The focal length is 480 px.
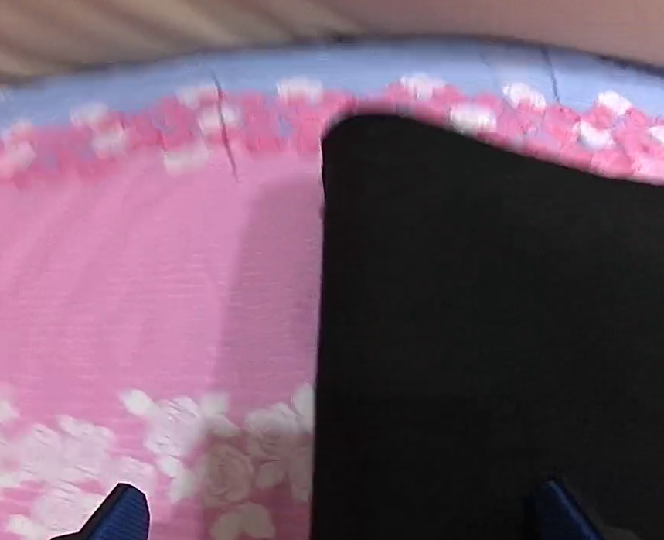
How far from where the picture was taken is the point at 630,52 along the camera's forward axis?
1.320 feet

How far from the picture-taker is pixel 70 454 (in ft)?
0.539

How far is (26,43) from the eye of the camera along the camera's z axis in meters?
0.408

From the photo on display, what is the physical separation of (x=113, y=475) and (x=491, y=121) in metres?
0.347

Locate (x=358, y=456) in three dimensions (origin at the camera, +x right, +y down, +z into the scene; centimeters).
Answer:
(0.7, 4.7, 11.4)

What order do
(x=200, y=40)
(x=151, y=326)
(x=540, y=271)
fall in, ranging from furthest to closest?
1. (x=200, y=40)
2. (x=151, y=326)
3. (x=540, y=271)

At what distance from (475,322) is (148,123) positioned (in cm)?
33.1

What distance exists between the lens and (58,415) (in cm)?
17.7

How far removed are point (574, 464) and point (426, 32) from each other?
0.434 m

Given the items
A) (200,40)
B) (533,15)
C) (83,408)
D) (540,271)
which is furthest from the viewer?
(200,40)

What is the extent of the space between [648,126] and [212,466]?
45.6cm

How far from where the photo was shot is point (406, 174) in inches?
7.10

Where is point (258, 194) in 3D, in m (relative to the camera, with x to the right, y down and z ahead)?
(-0.044, -0.046, 0.281)

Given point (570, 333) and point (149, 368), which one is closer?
point (570, 333)

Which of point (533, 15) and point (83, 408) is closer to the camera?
point (83, 408)

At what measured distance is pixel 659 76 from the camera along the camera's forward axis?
1.431 feet

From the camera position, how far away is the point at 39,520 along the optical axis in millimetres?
143

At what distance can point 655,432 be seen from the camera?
0.120 m

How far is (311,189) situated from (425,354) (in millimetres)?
174

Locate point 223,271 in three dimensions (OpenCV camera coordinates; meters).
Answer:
(-0.055, 0.000, 0.236)

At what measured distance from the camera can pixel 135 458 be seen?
0.539 ft

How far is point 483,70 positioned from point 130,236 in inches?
13.65

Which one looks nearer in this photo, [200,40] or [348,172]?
[348,172]
